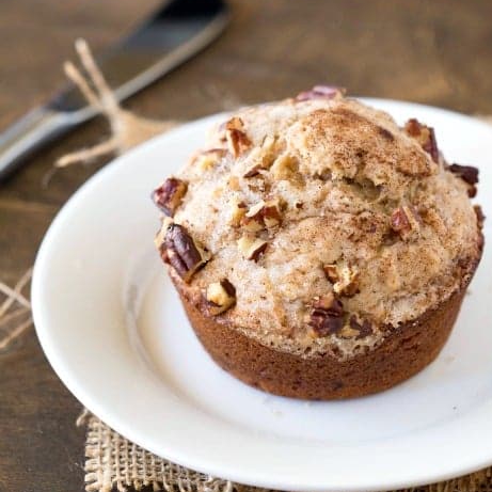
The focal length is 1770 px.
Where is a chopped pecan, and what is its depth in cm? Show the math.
Position in the image: (181, 251)
Edges: (167, 226), (195, 271)
Size in pixels = √((195 − 167)² + (271 − 226)²) = 53 px
True size ≈ 1.4 cm
Distance from the camera = focal length × true size / size in pixels = 1770 × 1.4 / 53 = 46.8 cm
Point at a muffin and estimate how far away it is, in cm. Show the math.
Position in the image: (319, 244)
Edges: (165, 219), (473, 273)
Size in pixels = √((473 − 165)² + (273 − 219)²) = 313 px
True size ≈ 8.4 cm
Distance from the camera = focal length × true size / size in pixels = 1770 × 8.4 / 313 = 47.5 cm
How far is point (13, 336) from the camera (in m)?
0.523
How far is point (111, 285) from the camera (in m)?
0.511
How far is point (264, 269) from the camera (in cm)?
46.8
